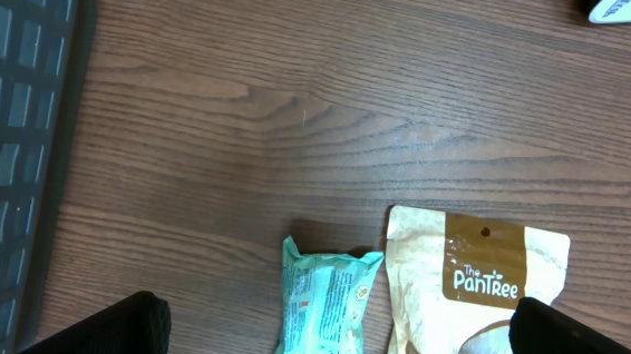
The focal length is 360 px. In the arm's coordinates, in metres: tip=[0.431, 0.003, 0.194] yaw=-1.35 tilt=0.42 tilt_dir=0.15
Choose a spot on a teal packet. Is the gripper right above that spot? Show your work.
Teal packet: at (327, 279)
Where the gripper would land: (327, 217)
Error right in the image ≈ 0.000 m
Error up in the image ≈ -0.042 m
Image right, in the arm's axes = (cos(yaw), sin(yaw)) = (cos(-1.35), sin(-1.35)) = (0.219, -0.976)
Image up, in the arm's axes = (-sin(yaw), cos(yaw)) = (0.976, 0.219)
Move = error right · image right + error up · image up = 0.000 · (0.219, -0.976) + (-0.042) · (0.976, 0.219) = (-0.041, -0.009) m
Goal = tip + move = (0.431, 0.003) + (-0.041, -0.009) = (0.390, -0.006) m
Length of the move = √((-0.041)² + (-0.009)²) = 0.042 m
Lined up (within 0.02 m)? 0.042 ≥ 0.02, so no
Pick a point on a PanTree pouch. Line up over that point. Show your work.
PanTree pouch: at (467, 263)
Where the gripper would land: (327, 217)
Error right in the image ≈ 0.107 m
Error up in the image ≈ -0.031 m
Image right, in the arm's axes = (cos(yaw), sin(yaw)) = (cos(-1.35), sin(-1.35)) = (0.219, -0.976)
Image up, in the arm's axes = (-sin(yaw), cos(yaw)) = (0.976, 0.219)
Move = error right · image right + error up · image up = 0.107 · (0.219, -0.976) + (-0.031) · (0.976, 0.219) = (-0.007, -0.111) m
Goal = tip + move = (0.431, 0.003) + (-0.007, -0.111) = (0.424, -0.108) m
Length of the move = √((-0.007)² + (-0.111)²) = 0.111 m
Lined up before moving (within 0.02 m)? 0.111 ≥ 0.02, so no
